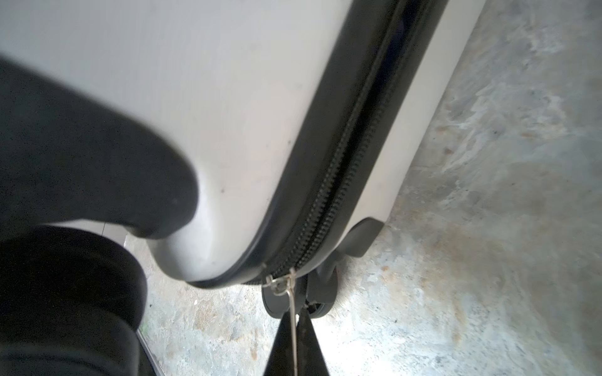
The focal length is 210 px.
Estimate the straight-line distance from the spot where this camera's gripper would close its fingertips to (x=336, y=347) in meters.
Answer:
0.117

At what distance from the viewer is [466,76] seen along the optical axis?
15.5cm

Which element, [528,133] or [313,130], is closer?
[313,130]

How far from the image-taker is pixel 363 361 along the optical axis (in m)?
0.166

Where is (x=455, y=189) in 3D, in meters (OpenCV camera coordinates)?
(0.117, -0.008, 0.148)

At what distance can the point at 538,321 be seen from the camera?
116mm

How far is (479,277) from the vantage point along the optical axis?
133 mm

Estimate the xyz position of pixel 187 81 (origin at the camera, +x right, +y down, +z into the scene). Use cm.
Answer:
(-2.2, -2.4, 4.5)

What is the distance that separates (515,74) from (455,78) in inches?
1.28

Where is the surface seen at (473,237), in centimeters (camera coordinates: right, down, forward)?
(12.1, 2.1, 13.8)

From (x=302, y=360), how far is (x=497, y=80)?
0.201 metres

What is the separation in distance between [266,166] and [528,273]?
0.163 meters

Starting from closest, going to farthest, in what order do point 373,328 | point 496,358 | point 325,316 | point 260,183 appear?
point 260,183 < point 496,358 < point 373,328 < point 325,316

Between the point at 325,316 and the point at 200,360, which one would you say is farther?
the point at 200,360

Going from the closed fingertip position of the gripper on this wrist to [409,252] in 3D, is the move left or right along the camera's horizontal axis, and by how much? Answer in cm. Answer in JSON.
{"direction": "right", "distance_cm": 9.1}

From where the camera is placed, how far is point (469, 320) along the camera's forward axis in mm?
133

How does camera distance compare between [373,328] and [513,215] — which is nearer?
[513,215]

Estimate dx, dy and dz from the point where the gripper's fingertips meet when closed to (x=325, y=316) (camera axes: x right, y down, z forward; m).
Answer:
(0.034, 0.047, 0.097)

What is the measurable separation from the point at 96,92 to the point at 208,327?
1.071 ft

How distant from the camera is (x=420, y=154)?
6.53 inches

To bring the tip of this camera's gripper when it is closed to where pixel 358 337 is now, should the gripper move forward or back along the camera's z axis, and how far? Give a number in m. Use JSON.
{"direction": "forward", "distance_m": 0.078}

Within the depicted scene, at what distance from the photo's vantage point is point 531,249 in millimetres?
122

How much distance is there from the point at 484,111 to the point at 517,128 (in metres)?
0.021

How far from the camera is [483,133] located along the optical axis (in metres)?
0.144

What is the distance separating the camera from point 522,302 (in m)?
0.121

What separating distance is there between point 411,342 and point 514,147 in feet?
0.452

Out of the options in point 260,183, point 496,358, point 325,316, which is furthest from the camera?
point 325,316
